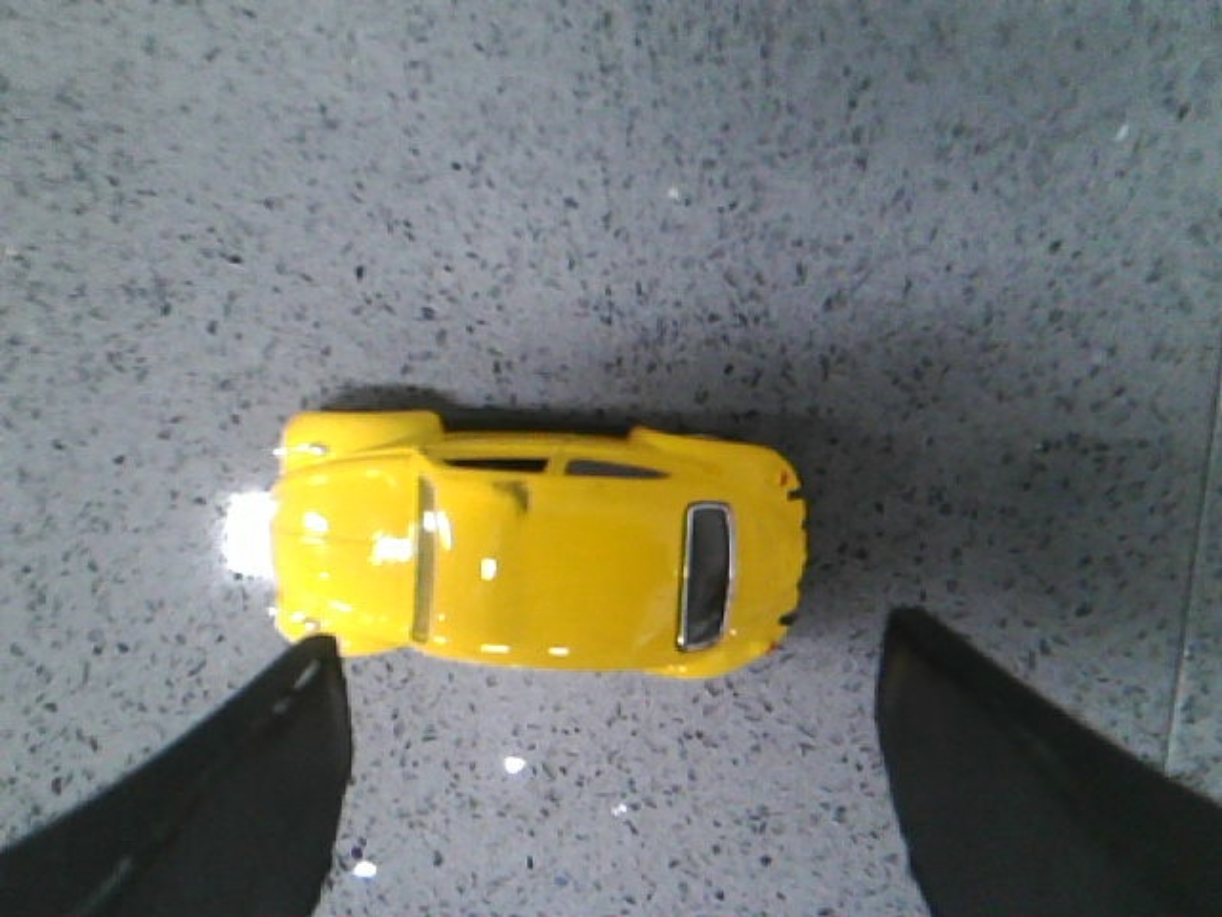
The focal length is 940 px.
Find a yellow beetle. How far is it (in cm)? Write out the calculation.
Pixel: (646, 549)
Opposite edges: (271, 525), (805, 561)
Span in the image = √((805 - 271)² + (561 - 525)²) = 535 px
True span ≈ 10.1 cm
Depth = focal length × true span / span in the image = 940 × 10.1 / 535 = 17.7 cm
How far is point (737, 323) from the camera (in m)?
0.19
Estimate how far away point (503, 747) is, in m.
0.20
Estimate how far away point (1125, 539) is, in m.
0.19
